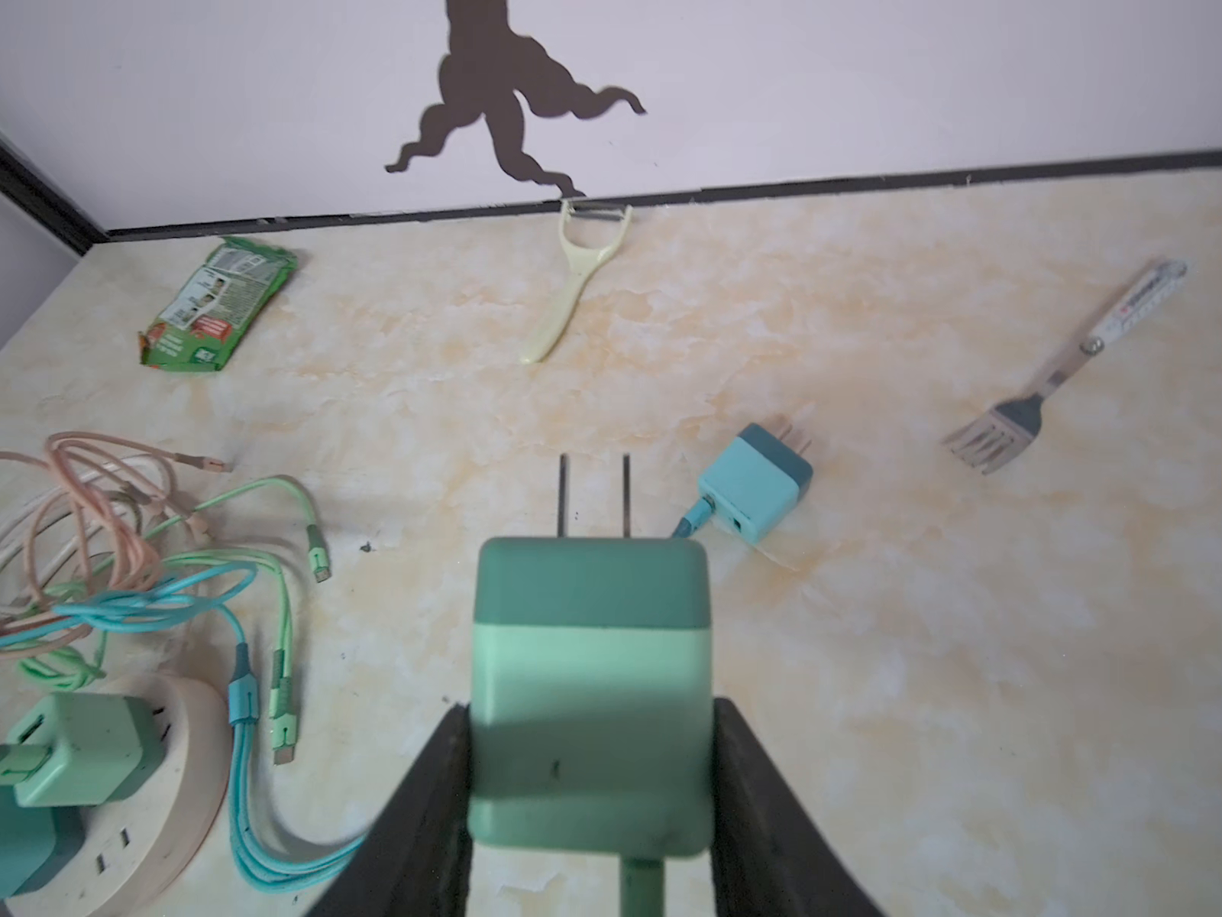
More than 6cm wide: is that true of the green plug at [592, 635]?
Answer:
Nope.
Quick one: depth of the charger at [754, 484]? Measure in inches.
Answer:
I'd estimate 10.2in.
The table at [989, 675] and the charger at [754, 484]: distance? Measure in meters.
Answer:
approx 0.122m
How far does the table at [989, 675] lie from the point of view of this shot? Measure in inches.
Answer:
Maybe 8.7in.
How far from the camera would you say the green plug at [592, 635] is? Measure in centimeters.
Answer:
8.4cm from the camera.
